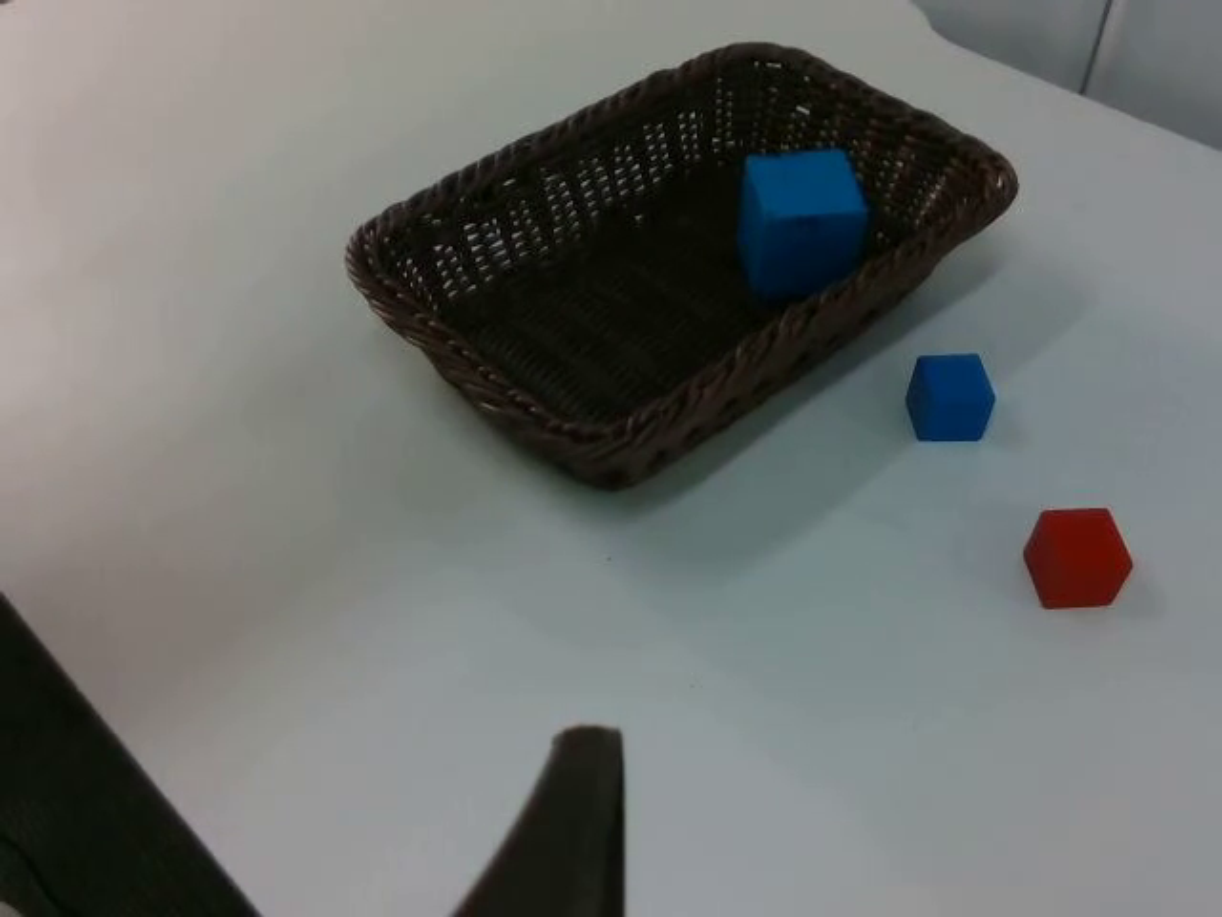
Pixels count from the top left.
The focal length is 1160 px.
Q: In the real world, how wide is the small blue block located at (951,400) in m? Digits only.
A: 0.039
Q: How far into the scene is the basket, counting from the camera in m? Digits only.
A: 0.606
